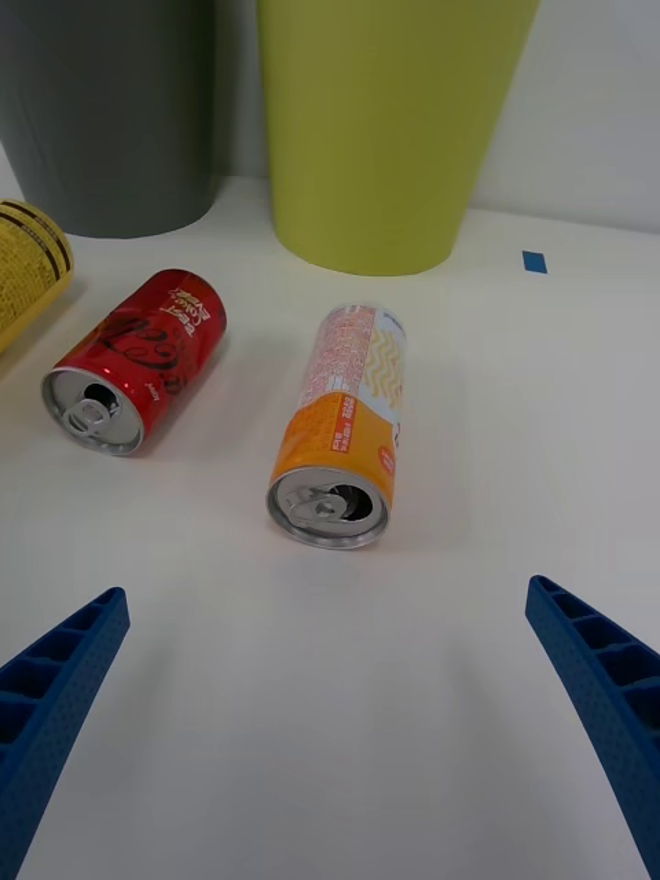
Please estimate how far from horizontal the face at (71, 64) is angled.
roughly 78 degrees
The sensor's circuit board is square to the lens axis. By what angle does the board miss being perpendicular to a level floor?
roughly 45 degrees
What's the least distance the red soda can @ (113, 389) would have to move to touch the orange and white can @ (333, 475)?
roughly 5.9 centimeters
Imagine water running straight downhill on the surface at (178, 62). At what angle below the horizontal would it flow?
roughly 81 degrees
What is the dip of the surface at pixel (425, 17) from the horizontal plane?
roughly 82 degrees
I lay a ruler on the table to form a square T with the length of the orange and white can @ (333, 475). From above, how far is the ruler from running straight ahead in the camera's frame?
roughly 82 degrees
